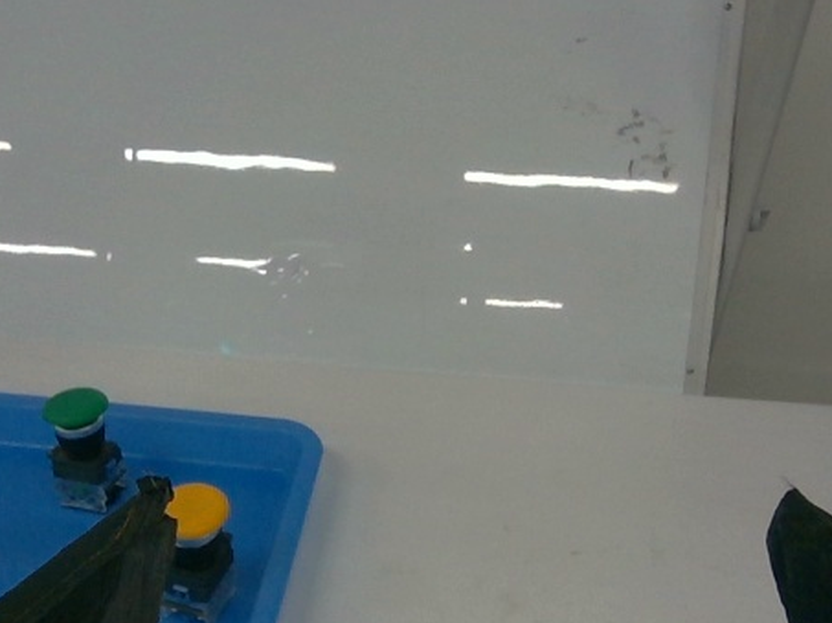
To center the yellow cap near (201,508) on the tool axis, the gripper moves 4.5 inches to the left and 7.5 inches down.
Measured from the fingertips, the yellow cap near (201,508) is 12.0 inches away.
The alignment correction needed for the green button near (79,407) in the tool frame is 8.2 inches to the left and 7.3 inches down.
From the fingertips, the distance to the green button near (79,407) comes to 15.9 inches.
